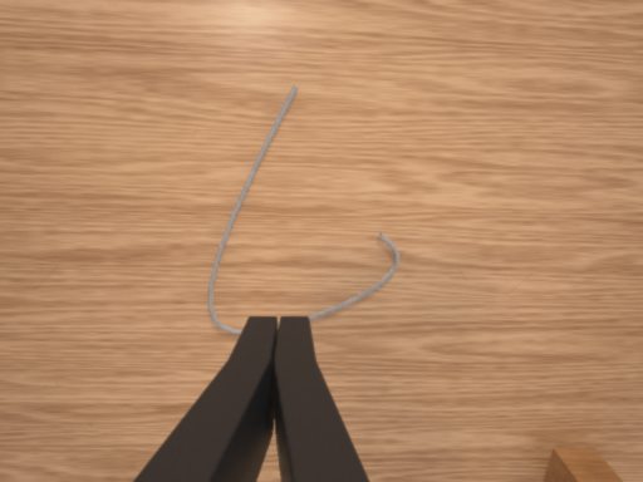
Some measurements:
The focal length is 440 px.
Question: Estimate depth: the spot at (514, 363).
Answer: 322mm.

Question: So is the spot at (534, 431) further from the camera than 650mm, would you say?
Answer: Nope.

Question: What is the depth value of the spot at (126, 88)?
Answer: 252mm.

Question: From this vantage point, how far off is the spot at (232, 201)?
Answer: 275mm.

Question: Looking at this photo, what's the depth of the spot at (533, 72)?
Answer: 262mm.

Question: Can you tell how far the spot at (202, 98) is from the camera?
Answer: 256mm.

